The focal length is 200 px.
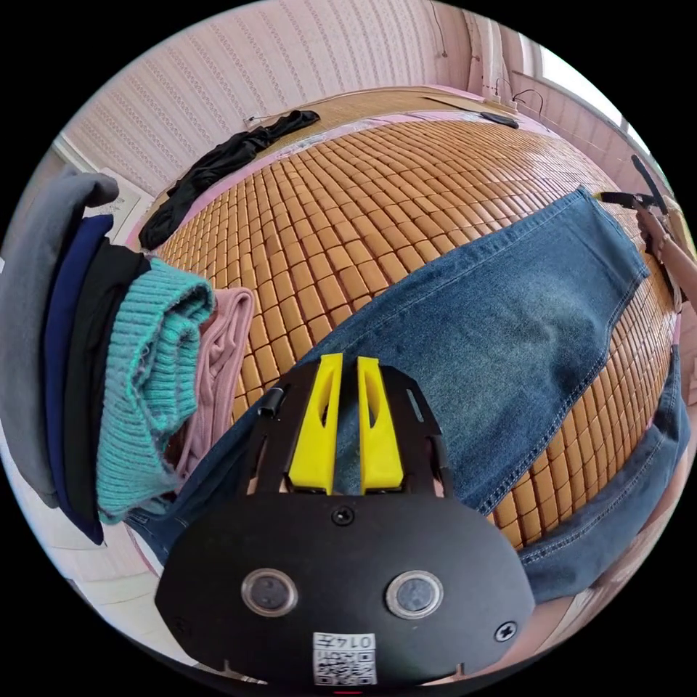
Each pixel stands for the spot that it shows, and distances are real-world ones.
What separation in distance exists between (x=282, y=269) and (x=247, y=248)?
0.098m

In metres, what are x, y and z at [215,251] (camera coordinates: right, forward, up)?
(-0.246, 0.295, 0.188)

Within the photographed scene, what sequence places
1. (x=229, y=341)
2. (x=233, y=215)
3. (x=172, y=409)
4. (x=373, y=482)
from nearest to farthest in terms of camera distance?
(x=373, y=482) → (x=172, y=409) → (x=229, y=341) → (x=233, y=215)

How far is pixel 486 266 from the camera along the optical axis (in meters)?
0.182

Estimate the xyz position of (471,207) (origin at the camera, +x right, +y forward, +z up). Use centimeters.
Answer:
(17.2, 21.8, 21.2)

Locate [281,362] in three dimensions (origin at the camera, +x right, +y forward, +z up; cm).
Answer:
(-7.5, 21.1, -0.8)

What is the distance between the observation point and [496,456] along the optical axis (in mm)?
137

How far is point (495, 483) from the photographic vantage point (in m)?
0.129

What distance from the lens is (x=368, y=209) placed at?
244 mm

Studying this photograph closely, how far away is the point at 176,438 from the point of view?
0.531 feet

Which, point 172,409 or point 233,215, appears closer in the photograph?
point 172,409

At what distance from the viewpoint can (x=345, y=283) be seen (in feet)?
0.713

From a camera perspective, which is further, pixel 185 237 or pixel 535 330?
pixel 185 237

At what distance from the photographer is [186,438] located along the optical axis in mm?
165

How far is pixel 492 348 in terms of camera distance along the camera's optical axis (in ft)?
0.528

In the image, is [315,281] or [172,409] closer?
[172,409]

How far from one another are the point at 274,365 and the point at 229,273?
17.9cm

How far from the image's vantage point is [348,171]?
0.282 metres

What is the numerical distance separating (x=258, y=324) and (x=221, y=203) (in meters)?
0.403

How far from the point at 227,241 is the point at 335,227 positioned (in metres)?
0.208

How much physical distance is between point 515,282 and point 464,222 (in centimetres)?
11.0

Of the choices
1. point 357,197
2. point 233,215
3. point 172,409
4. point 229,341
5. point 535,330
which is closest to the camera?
point 172,409

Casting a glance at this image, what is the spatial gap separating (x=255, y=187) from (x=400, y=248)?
384mm
